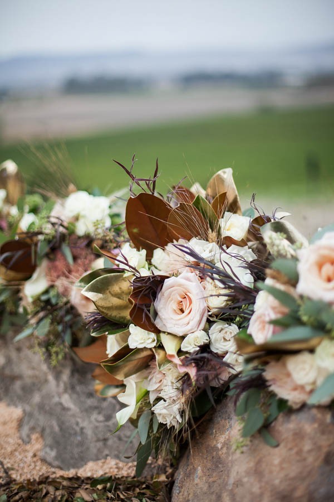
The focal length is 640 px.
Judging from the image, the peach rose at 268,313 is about 72mm long.
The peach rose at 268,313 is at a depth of 699mm.
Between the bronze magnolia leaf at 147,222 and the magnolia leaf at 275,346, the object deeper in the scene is the bronze magnolia leaf.
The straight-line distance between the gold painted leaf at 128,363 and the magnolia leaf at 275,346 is 242mm.
